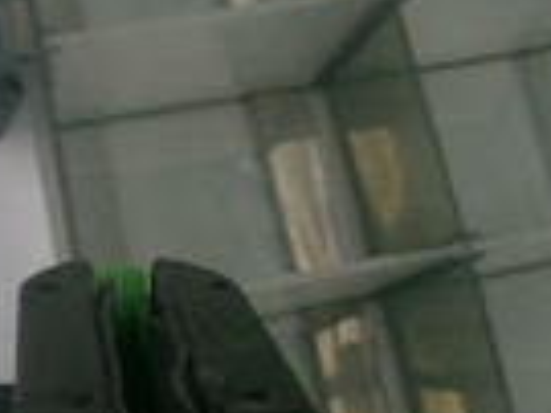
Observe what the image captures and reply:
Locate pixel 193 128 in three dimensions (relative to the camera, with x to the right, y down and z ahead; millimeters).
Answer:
(-18, -17, 198)

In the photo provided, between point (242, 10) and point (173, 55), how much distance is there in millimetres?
16

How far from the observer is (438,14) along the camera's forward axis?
18.9cm

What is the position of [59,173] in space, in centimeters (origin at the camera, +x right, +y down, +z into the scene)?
(-3.6, -0.6, 14.6)

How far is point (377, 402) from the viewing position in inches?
7.59

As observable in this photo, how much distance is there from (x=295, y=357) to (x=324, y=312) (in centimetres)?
1.1

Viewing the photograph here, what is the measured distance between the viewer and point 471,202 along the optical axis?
213mm

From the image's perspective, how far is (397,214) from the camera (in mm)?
183

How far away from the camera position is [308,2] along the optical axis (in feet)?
0.546

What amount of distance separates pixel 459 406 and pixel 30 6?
0.105 metres

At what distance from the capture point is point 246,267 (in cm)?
19.4

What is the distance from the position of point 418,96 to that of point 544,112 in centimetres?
6.5

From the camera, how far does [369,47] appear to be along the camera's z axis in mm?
182

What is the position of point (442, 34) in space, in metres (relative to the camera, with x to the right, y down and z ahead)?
(0.032, -0.035, 0.199)

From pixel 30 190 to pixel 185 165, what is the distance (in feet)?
0.112

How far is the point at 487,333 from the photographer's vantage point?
15.9 cm

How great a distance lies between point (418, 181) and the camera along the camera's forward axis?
17.3 centimetres
